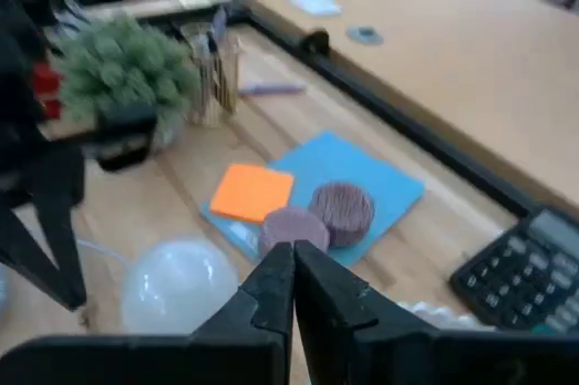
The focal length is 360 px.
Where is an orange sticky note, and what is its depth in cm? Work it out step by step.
Position in the image: (252, 194)
Edge pixels: (219, 185), (287, 202)
Apparent size = √((287 - 219)² + (202 - 185)²) = 70 px
Actual size ≈ 7.6 cm
Distance from the camera = focal length × actual size / apparent size = 360 × 7.6 / 70 = 39.1 cm
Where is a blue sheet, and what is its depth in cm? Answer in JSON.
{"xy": [326, 160], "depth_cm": 44.6}
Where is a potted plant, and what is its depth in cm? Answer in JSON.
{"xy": [124, 65], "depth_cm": 35.0}
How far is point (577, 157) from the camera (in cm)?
49.2
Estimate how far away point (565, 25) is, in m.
0.830
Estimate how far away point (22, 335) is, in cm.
28.6
